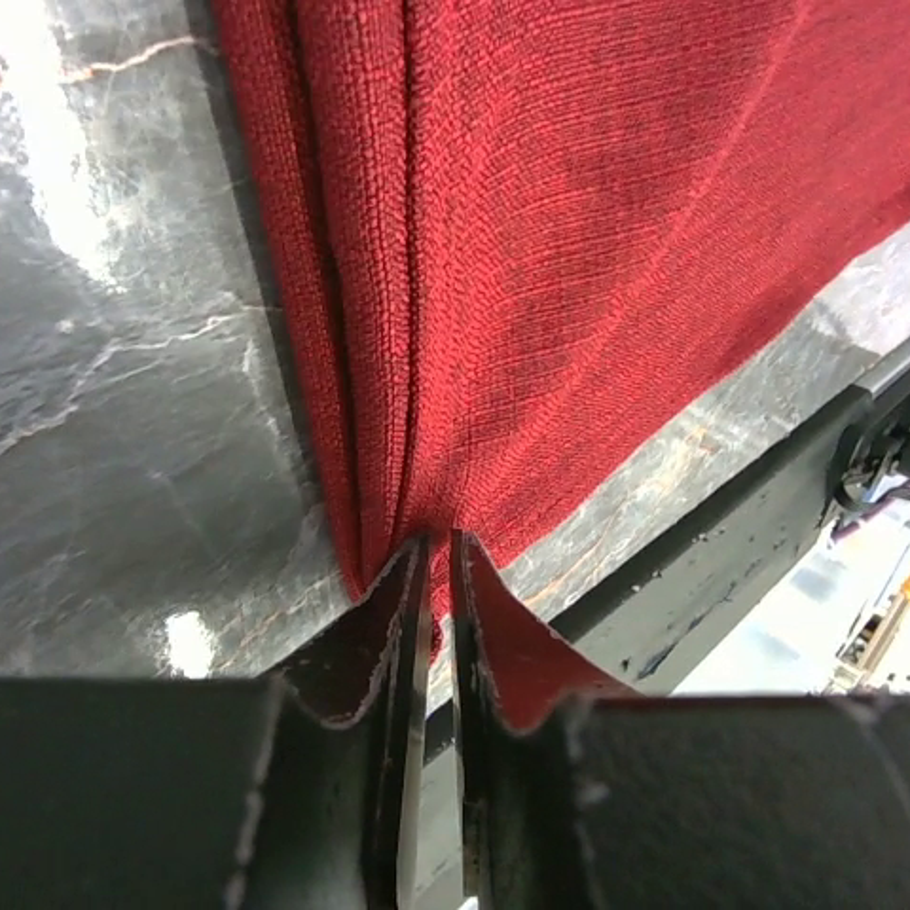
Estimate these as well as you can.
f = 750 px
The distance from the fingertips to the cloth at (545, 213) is 0.067 m.
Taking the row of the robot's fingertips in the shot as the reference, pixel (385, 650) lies below it.
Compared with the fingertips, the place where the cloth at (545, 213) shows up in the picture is higher.
